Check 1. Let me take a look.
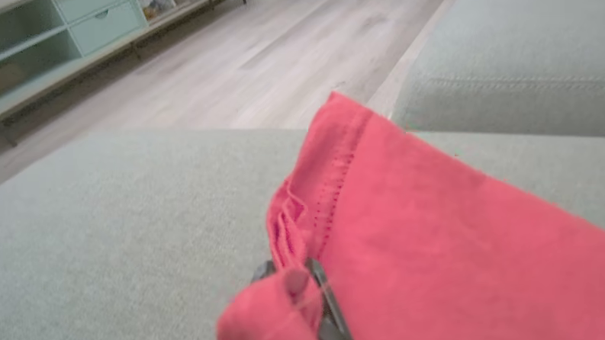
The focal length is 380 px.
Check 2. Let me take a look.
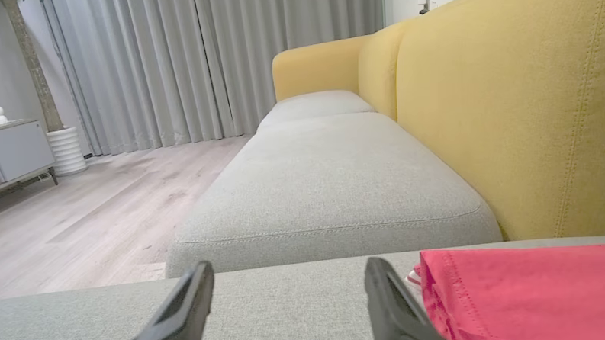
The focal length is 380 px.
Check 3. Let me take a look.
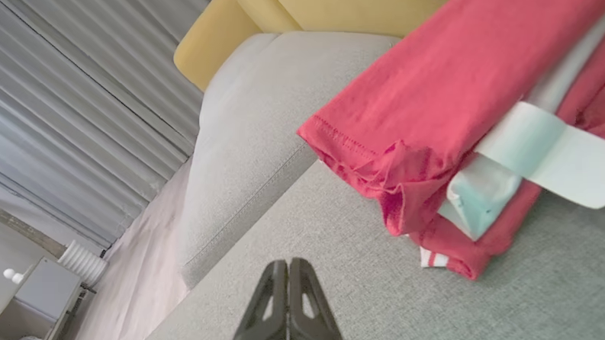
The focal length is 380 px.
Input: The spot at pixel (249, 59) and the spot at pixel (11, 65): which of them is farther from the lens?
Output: The spot at pixel (11, 65).
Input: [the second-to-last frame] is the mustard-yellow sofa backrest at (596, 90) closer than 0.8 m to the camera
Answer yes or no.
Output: Yes.
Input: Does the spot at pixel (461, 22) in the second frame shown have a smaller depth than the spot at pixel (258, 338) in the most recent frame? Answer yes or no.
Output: No.
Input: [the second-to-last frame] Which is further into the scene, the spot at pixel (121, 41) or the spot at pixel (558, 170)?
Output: The spot at pixel (121, 41).
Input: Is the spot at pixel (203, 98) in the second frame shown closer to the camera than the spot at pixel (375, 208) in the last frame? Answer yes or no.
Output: No.
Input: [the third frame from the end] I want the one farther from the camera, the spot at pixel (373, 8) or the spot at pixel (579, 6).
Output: The spot at pixel (373, 8).
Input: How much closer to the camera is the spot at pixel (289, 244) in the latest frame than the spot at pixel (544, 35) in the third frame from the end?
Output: 0.158 m.
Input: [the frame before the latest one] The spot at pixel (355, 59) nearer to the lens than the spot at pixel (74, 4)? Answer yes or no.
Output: Yes.
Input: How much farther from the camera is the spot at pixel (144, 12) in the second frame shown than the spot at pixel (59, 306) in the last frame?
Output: 1.091 m.
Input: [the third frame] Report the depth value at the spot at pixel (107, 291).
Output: 2.563 m.
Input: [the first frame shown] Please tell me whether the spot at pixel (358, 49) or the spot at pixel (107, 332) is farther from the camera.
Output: The spot at pixel (358, 49).
